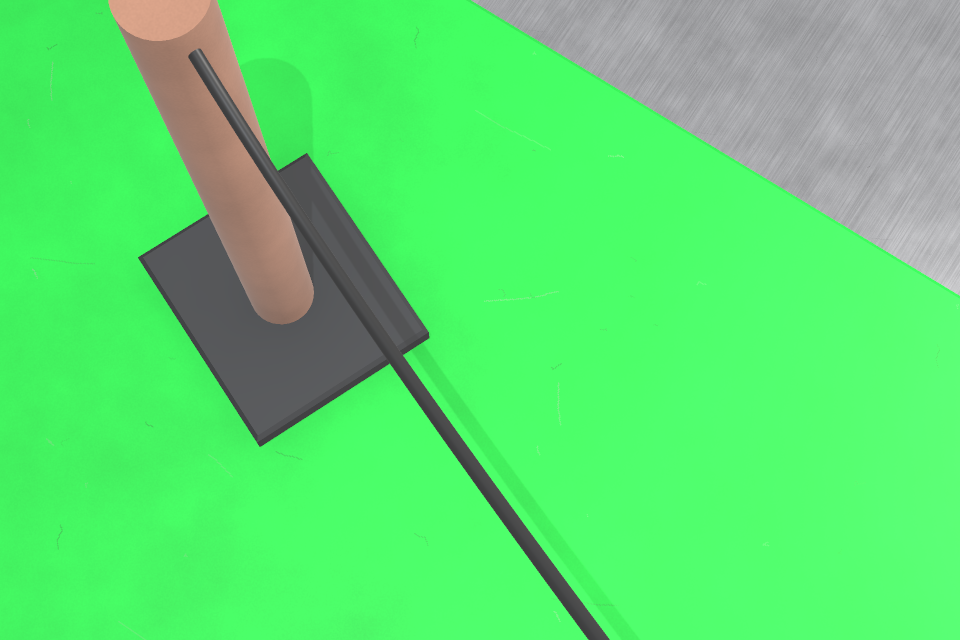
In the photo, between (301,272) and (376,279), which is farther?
(376,279)

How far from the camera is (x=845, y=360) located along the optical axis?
2.570 ft

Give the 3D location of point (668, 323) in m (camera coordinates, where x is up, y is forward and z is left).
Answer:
(-0.002, 0.788, -0.084)

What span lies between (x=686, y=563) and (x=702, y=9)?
1033 millimetres

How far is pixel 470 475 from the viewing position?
1.502 feet

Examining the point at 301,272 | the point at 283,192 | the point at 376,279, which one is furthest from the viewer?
the point at 376,279

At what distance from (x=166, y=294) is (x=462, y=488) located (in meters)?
0.16

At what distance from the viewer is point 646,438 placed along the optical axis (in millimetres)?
774

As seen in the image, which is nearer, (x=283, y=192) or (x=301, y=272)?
(x=283, y=192)

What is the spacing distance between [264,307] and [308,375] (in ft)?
0.13

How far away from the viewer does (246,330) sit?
0.77m

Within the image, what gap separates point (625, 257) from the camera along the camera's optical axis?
2.609 feet

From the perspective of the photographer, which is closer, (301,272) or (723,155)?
(301,272)

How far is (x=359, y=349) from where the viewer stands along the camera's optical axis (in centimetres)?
76.9

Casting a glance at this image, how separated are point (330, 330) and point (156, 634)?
0.15 metres

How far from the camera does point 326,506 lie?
2.515 ft

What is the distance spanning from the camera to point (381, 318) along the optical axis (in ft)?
2.53

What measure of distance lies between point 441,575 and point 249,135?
1.041 feet

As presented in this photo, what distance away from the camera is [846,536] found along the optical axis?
2.506 ft

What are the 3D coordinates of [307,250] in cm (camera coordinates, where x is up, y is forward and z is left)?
(3.1, 78.0, 7.7)

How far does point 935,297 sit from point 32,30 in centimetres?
43.4

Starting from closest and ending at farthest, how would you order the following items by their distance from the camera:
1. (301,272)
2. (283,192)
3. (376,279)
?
1. (283,192)
2. (301,272)
3. (376,279)

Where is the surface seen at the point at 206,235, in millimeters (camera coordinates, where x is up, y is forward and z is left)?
(38, 782, 122)
